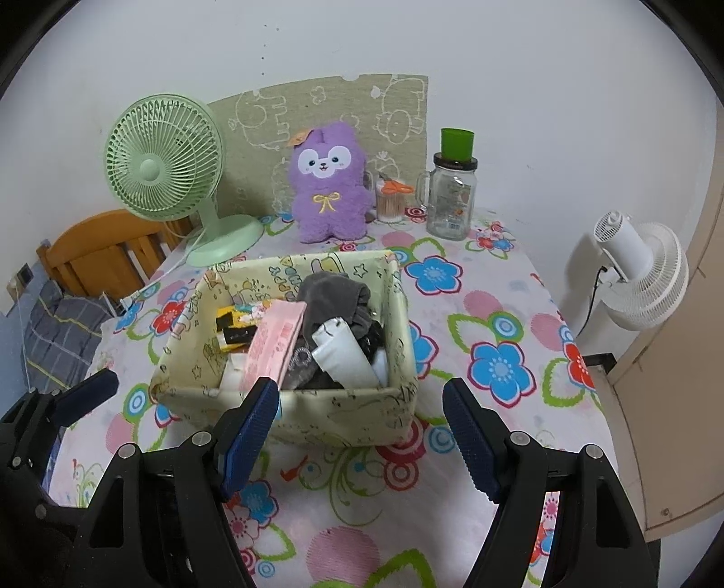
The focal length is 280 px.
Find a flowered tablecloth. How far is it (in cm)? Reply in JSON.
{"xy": [488, 317], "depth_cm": 32.3}
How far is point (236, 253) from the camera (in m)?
0.465
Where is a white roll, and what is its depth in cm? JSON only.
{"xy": [344, 352], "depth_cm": 20.1}
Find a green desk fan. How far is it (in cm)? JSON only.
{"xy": [163, 171], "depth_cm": 28.7}
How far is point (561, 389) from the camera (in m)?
0.240
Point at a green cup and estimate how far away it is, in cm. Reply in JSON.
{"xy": [457, 144], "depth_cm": 34.9}
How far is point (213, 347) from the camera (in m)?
0.253
